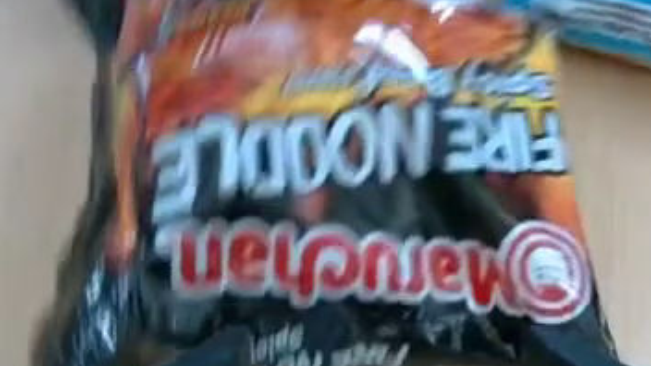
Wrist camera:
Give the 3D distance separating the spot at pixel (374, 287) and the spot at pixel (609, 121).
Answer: 12.4 cm
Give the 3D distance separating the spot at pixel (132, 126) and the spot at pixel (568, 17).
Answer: 13.6 cm
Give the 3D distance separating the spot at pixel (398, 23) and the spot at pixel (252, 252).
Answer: 6.8 cm
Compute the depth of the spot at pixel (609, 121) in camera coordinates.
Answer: 20.4 cm
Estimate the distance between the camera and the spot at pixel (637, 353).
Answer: 16.7 cm
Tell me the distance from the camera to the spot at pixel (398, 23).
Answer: 15.0 cm
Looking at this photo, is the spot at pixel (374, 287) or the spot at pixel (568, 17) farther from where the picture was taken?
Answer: the spot at pixel (568, 17)
